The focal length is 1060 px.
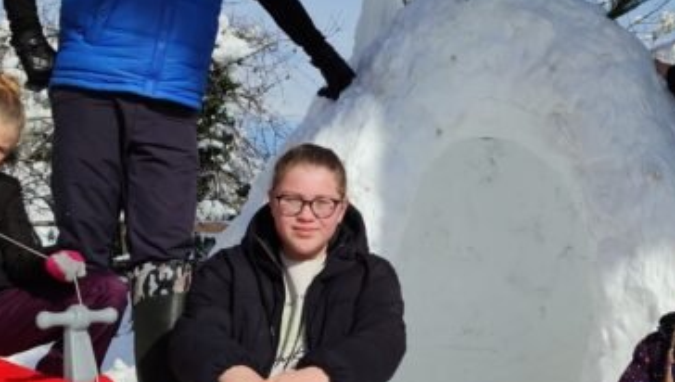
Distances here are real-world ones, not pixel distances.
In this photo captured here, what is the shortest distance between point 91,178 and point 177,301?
373mm

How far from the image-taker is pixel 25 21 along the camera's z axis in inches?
102

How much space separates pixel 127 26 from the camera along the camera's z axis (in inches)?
103

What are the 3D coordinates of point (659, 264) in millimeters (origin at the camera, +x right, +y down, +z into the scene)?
(788, 180, 2543)

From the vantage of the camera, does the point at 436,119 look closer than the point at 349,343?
No

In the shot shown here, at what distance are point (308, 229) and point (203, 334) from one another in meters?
0.30

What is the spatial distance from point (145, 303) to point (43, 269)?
27 centimetres

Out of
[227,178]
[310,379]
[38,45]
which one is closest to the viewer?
[310,379]

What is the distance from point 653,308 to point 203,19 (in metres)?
1.34

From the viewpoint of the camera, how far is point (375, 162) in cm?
281

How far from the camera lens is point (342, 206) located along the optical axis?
2.26m

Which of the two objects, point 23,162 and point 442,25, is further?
point 23,162

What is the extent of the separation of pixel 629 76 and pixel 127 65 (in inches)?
50.5

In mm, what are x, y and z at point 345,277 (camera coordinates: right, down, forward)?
(19, 182, 2253)

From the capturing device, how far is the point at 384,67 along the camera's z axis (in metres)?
2.95

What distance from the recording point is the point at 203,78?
9.00 feet

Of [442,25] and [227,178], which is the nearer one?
[442,25]

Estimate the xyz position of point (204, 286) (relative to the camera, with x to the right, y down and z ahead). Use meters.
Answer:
(-0.28, 0.20, 2.27)

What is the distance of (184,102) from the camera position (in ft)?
8.81

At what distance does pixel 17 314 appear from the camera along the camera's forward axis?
8.34ft

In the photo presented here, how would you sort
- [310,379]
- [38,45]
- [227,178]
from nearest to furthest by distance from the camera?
[310,379] → [38,45] → [227,178]

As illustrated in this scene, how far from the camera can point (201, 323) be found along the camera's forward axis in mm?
2186

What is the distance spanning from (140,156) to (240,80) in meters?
5.81
